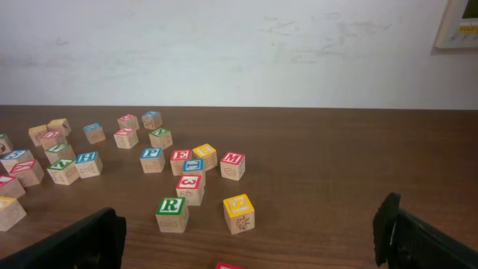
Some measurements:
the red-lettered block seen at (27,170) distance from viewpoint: 38 centimeters
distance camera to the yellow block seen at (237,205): 29 centimeters
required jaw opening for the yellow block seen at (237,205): 3 centimeters
